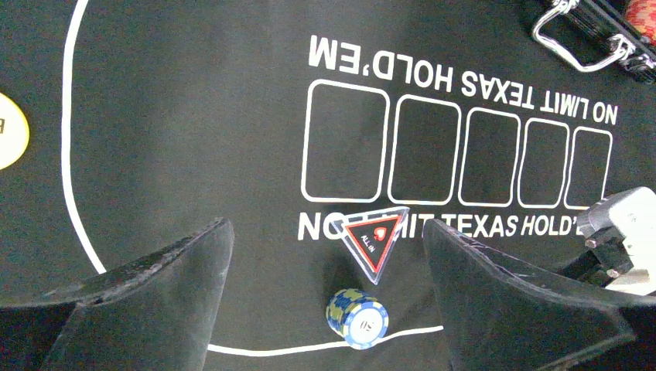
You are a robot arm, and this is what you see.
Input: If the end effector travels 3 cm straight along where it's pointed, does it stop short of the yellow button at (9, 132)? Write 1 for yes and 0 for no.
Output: 1
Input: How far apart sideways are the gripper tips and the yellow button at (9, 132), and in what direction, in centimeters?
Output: left: 17.9 cm
